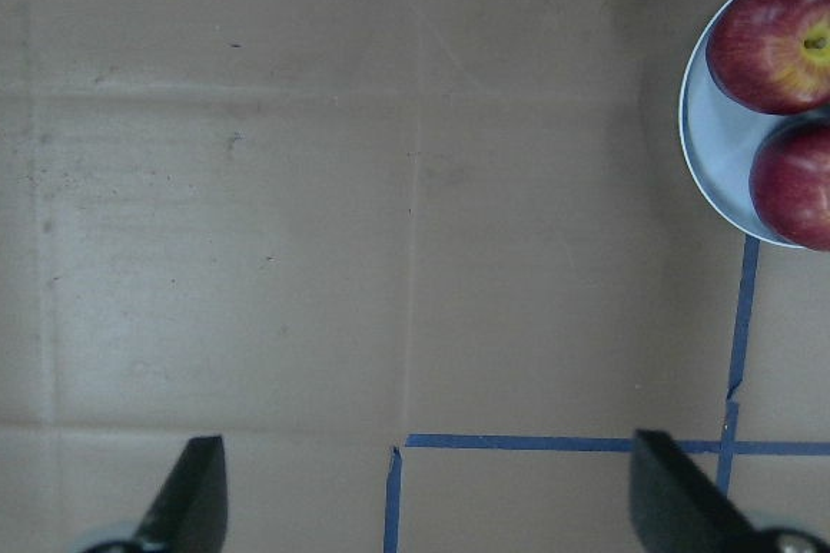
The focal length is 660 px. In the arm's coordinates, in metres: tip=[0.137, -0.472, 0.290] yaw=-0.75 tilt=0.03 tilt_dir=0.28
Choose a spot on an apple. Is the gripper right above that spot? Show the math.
Apple: at (767, 50)
Going straight down, the gripper lands at: (391, 262)
Error right in the image ≈ 0.204 m
Error up in the image ≈ 0.123 m
Image right, in the arm's axes = (cos(yaw), sin(yaw)) = (cos(-0.75), sin(-0.75)) = (0.732, -0.682)
Image up, in the arm's axes = (-sin(yaw), cos(yaw)) = (0.682, 0.732)
Move = error right × image right + error up × image up = 0.204 × (0.732, -0.682) + 0.123 × (0.682, 0.732) = (0.233, -0.049) m
Target = tip + move = (0.137, -0.472) + (0.233, -0.049) = (0.370, -0.521) m
Distance to move = √(0.233² + (-0.049)²) = 0.238 m
Lined up (within 0.02 m)? 0.238 ≥ 0.02, so no
